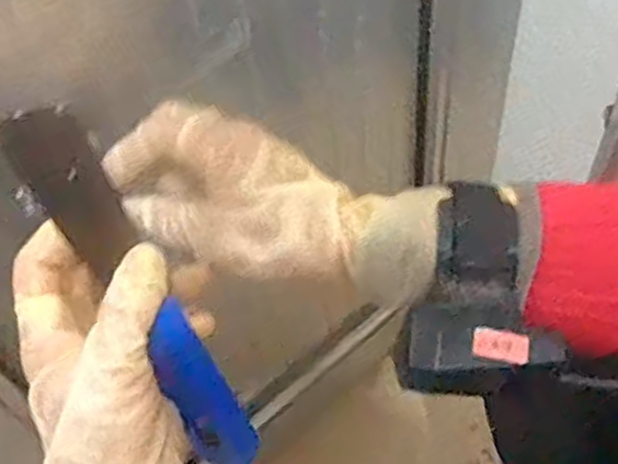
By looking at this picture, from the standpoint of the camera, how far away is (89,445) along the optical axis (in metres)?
0.291

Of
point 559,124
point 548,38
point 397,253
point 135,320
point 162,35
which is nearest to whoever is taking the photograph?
point 135,320

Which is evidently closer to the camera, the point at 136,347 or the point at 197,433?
the point at 136,347

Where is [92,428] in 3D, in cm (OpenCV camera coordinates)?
(-8.2, 7.5, 28.9)

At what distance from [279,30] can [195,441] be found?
24.1 cm

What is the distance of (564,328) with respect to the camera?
32.2 centimetres

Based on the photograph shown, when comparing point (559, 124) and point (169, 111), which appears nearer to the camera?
point (169, 111)

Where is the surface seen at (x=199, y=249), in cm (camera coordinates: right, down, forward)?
(-4.8, 0.8, 33.1)

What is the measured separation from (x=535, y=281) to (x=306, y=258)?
0.327 feet

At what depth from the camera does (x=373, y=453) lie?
0.823 m

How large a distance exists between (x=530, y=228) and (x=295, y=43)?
0.210 m

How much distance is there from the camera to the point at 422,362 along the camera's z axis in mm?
304

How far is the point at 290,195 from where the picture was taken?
1.068 ft

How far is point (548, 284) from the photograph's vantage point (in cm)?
32.1

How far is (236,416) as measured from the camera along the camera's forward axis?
34.3 centimetres

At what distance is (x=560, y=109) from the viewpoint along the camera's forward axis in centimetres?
67.3

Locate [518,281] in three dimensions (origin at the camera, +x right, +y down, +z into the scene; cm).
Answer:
(9.0, 2.1, 32.1)

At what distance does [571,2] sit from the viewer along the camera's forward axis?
0.588 metres

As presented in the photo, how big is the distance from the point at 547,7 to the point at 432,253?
35.7 cm

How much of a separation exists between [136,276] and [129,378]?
1.53 inches

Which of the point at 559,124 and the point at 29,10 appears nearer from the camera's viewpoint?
the point at 29,10

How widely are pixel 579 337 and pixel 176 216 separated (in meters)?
0.183

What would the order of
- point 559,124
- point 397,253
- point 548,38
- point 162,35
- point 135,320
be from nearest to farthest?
point 135,320, point 397,253, point 162,35, point 548,38, point 559,124
